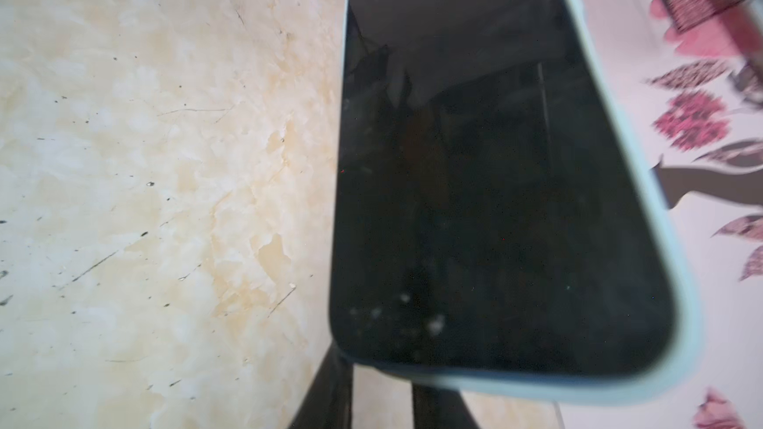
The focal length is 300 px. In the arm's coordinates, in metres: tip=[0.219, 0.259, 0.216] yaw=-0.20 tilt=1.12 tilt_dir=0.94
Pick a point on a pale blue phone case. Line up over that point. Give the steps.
Pale blue phone case: at (681, 286)
Where the gripper would land: (207, 340)
Gap right in the picture ≈ -0.007 m (measured parallel to the ground, though from here the point appears right of the landing spot)
Gap up in the picture ≈ 0.006 m
Picture right, in the arm's axes = (cos(yaw), sin(yaw)) = (cos(-0.20), sin(-0.20)) = (0.980, -0.199)
Picture up, in the arm's axes = (-sin(yaw), cos(yaw)) = (0.199, 0.980)
Move = gap right · picture right + gap up · picture up = -0.007 · (0.980, -0.199) + 0.006 · (0.199, 0.980) = (-0.006, 0.007) m
New position = tip + move = (0.219, 0.259) + (-0.006, 0.007) = (0.213, 0.266) m
Distance to move = √((-0.006)² + 0.007²) = 0.009 m
Lined up before the move (within 0.02 m)? 0.009 < 0.02, so yes
